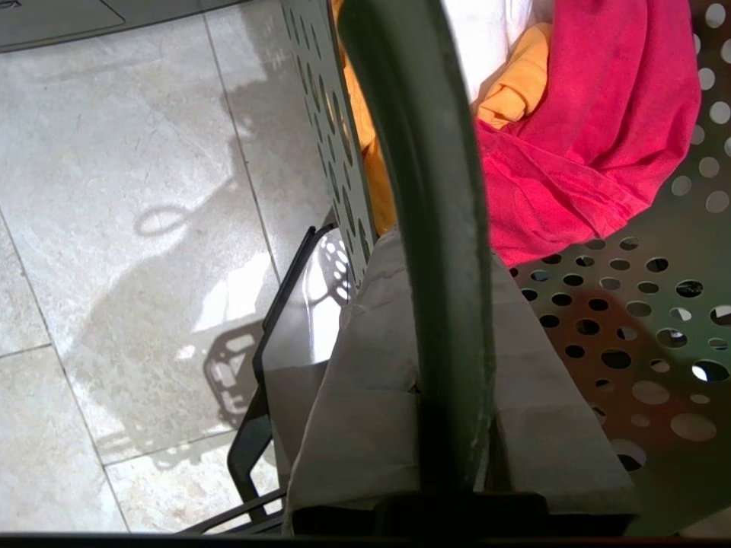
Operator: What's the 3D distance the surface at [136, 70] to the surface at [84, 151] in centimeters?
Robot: 14.1 cm
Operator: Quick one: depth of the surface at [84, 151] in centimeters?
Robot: 73.8 cm
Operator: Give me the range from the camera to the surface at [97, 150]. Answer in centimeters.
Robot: 73.9 cm
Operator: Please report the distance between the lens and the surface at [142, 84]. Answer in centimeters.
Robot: 73.1 cm
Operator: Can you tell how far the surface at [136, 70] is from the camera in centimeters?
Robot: 72.8 cm
